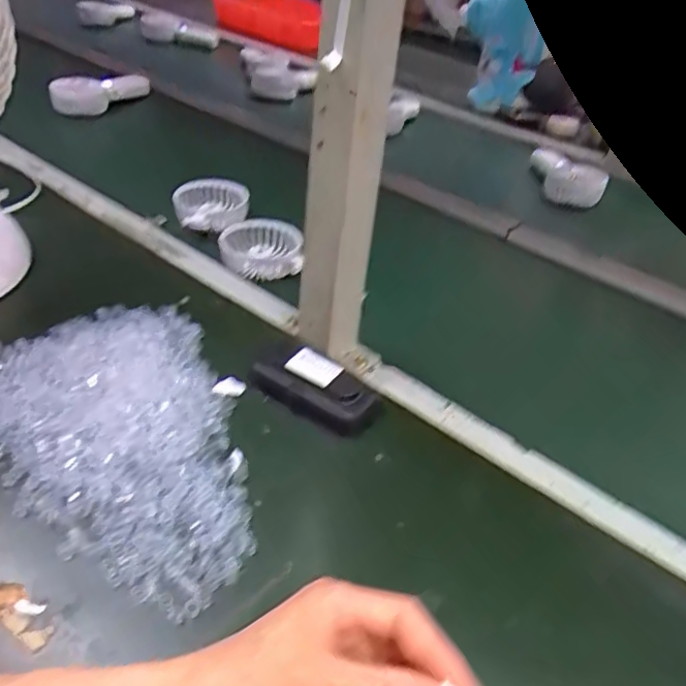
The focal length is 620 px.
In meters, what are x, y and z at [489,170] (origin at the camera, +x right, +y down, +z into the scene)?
(0.256, -0.302, 1.091)

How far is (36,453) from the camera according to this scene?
430mm

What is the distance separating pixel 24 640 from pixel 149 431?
14.7 cm

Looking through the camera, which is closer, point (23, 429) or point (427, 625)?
point (427, 625)

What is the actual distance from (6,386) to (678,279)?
126.2 cm

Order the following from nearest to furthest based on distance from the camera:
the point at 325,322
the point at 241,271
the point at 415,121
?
the point at 325,322
the point at 241,271
the point at 415,121

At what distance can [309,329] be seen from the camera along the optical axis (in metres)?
0.560

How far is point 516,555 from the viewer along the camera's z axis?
420 mm

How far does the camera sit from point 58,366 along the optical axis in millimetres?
485

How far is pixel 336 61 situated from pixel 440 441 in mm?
278

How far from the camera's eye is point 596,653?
0.386 meters

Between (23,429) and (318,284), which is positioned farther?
(318,284)

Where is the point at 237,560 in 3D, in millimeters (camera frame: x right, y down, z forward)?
(-66, 135, 386)

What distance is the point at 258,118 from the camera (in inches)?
50.73

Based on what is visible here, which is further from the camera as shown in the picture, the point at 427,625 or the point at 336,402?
the point at 336,402

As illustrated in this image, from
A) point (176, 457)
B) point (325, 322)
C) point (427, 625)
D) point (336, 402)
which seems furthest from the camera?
point (325, 322)

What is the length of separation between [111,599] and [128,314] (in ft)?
0.872

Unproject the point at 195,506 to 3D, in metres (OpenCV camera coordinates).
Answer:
(-0.096, 0.107, 0.406)

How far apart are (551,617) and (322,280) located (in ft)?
0.983

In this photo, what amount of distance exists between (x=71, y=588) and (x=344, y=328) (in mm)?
288

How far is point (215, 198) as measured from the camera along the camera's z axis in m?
0.792

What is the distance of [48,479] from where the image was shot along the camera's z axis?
0.415 meters

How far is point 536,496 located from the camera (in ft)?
1.410
